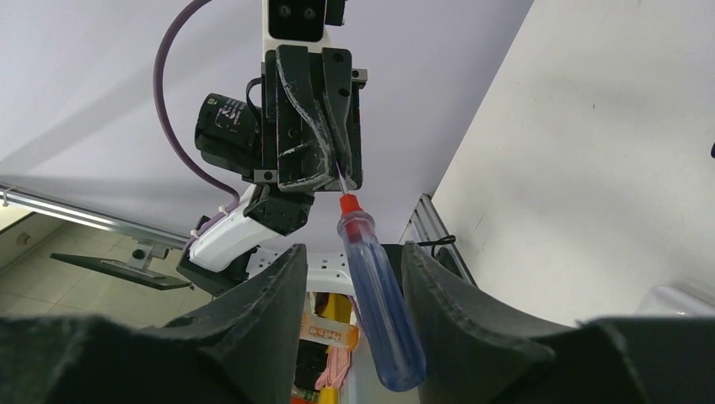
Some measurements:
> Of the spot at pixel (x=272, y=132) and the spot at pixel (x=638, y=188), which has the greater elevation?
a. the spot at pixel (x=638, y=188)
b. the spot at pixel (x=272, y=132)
b. the spot at pixel (x=272, y=132)
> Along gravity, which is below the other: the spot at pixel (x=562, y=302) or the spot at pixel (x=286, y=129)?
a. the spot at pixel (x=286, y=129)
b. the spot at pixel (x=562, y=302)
b. the spot at pixel (x=562, y=302)
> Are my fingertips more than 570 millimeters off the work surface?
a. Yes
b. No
b. No
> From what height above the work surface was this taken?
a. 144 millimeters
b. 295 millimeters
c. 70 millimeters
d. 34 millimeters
b. 295 millimeters
